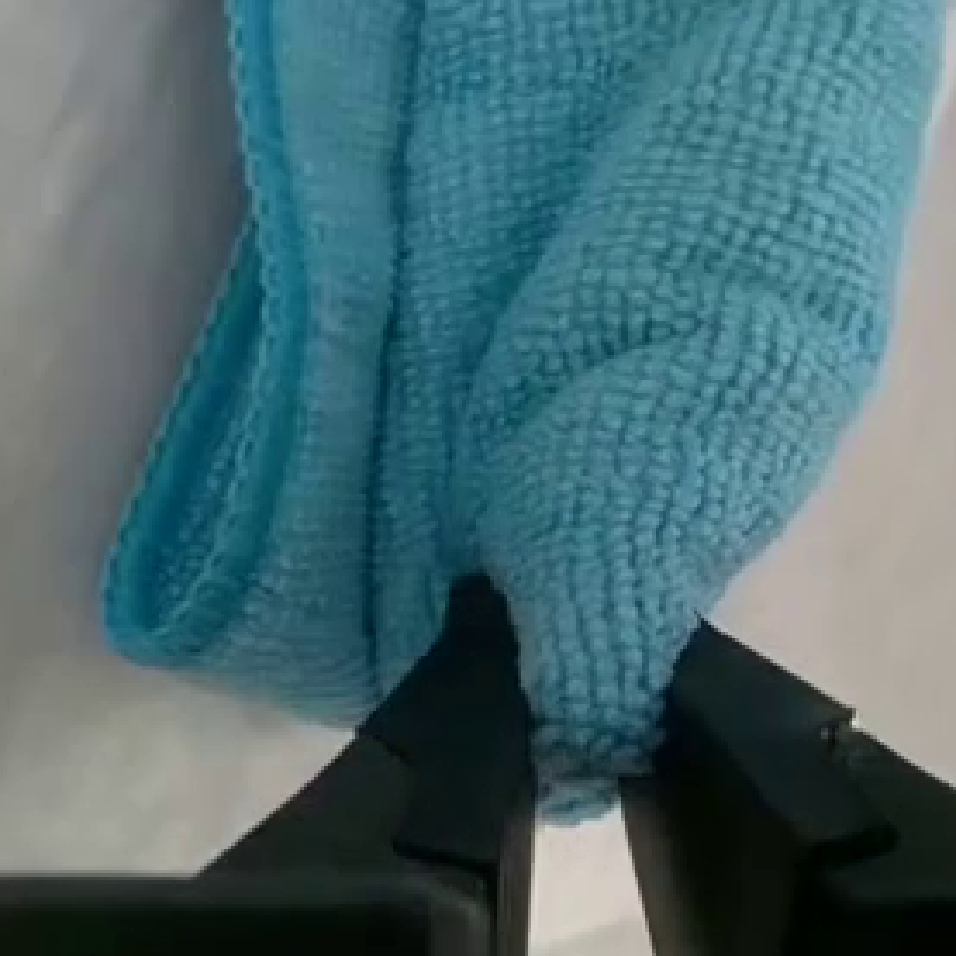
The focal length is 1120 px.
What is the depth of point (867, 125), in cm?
10.4
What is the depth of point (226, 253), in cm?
11.7
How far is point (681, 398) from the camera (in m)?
0.095
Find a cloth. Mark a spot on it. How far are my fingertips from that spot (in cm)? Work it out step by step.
Where the fingertips would meet: pixel (561, 655), depth ≈ 11.0 cm
Cloth: pixel (578, 733), depth ≈ 8.4 cm
Forward = object depth - fingertip depth = 8.4 - 11.0 = -2.6 cm
Right of the fingertips ≈ -0.1 cm
Down from the fingertips ≈ 0.2 cm
Straight-line distance = √(forward² + right² + down²) = √((-2.6)² + (-0.1)² + 0.2²) = 2.6 cm
